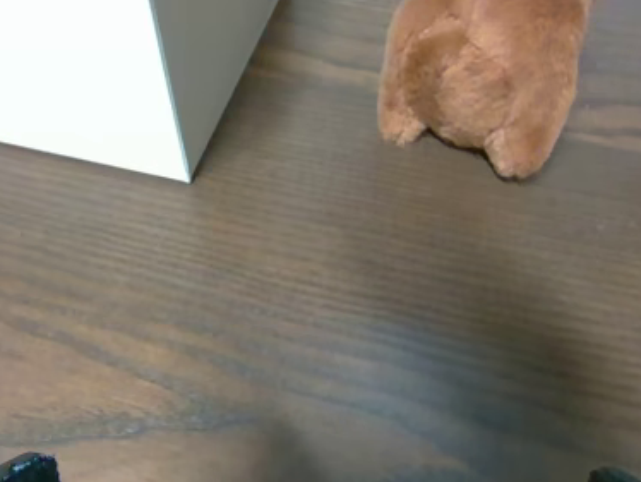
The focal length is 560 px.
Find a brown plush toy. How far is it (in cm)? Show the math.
Position in the image: (484, 48)
Edges: (386, 58), (575, 90)
Span in pixels = √((575 - 386)² + (90 - 58)²) = 192 px
Actual span ≈ 8.1 cm
Depth = focal length · actual span / span in pixels = 560 · 8.1 / 192 = 23.6 cm
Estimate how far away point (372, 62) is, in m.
0.303
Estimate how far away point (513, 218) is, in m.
0.251
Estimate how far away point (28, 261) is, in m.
0.226
